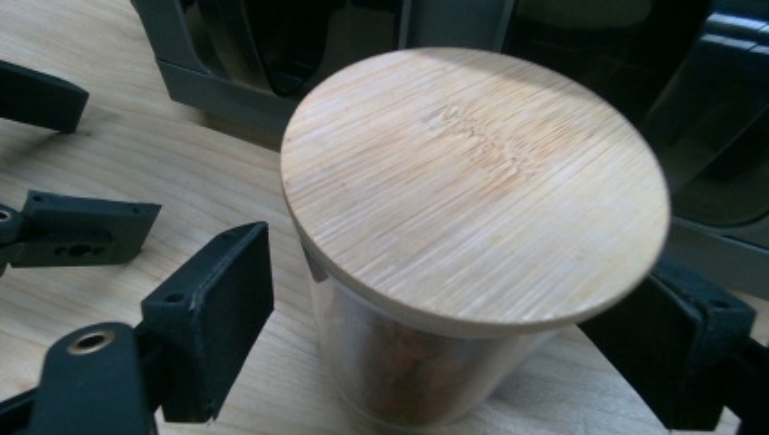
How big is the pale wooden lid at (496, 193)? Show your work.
Physical size ≈ 6.4 cm
Edges: (285, 193), (666, 193)
Size in the image = 666 - 285 = 381 px
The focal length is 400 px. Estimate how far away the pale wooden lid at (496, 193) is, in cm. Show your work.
Distance from the camera = focal length × physical size / size in the image = 400 × 6.4 / 381 = 6.7 cm
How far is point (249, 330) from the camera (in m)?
0.084
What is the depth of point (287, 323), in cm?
13.9
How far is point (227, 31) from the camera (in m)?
0.104
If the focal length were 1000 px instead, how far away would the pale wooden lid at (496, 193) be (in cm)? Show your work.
Distance from the camera = focal length × physical size / size in the image = 1000 × 6.4 / 381 = 16.8 cm
